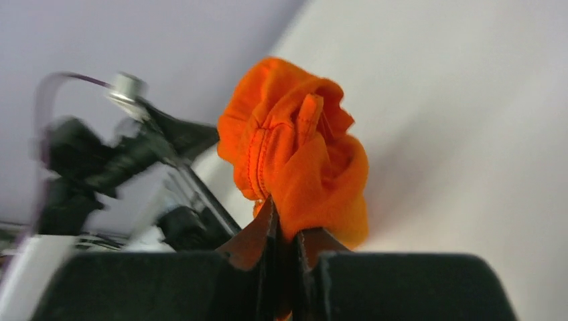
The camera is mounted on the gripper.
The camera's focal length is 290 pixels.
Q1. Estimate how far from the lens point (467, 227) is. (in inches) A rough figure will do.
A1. 16 inches.

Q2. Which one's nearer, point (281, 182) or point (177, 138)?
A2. Point (281, 182).

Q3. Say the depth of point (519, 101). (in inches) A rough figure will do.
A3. 17 inches.

